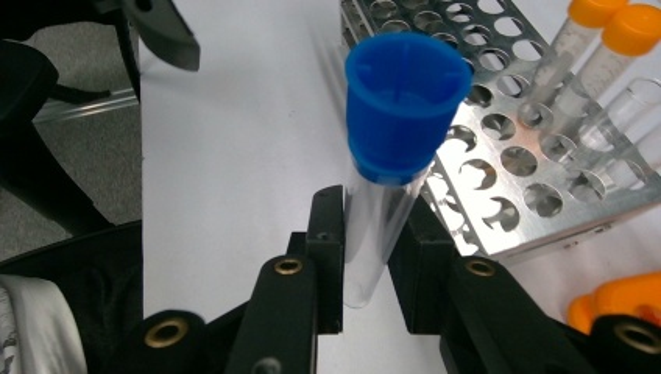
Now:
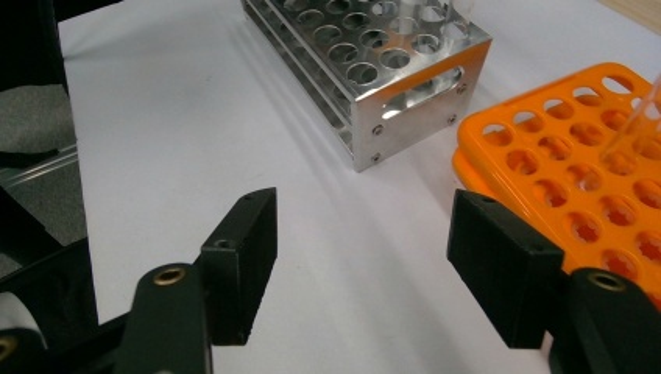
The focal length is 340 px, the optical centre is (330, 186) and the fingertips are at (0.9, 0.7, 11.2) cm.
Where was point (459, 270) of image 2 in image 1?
out of view
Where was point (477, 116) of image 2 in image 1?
[629, 284]
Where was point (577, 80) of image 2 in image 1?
out of view
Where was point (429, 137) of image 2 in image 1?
[537, 258]
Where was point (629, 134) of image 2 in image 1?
out of view
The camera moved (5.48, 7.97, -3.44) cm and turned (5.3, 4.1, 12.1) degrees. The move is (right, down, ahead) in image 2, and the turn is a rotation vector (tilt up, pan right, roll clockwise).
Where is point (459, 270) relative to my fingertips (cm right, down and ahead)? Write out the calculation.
Match in image 1: out of view, so can't triangulate
Estimated depth: about 10.0 cm
Right of the camera = (x - centre x) * depth / focal length = (459 - 330) * 10.0 / 340 = 3.8 cm
Down from the camera = (y - centre y) * depth / focal length = (270 - 186) * 10.0 / 340 = 2.5 cm
From the fingertips = (right, down, depth) - fingertips = (3.8, 2.5, 10.0) - (0.9, 0.7, 11.2) = (2.9, 1.8, -1.2) cm
Between the fingers? maybe
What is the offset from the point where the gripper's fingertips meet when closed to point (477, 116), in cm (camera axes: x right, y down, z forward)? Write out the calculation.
Match in image 1: (629, 284)
Lens distortion: small
Corrected for the turn = (629, 284) rotated by (-5.3, -4.1, -12.1) degrees = (610, 251)
Shift in y = 251 - 116 = 135 px
Pixels from centre = 251 - 186 = 65 px
Depth = (focal length * move down - pixels from centre * move ahead) / shift = (340 * 7.97 - 65 * (-3.44)) / 135 = (2709.8 - (-223.6)) / 135 = 2933.4 / 135 = 21.7 cm
Right of the camera = (x - centre x) * depth / focal length = (477 - 330) * 21.7 / 340 = 9.4 cm
Down from the camera = (y - centre y) * depth / focal length = (116 - 186) * 21.7 / 340 = -4.5 cm
From the fingertips = (right, down, depth) - fingertips = (9.4, -4.5, 21.7) - (0.9, 0.7, 11.2) = (8.5, -5.2, 10.5) cm
Between the fingers? no
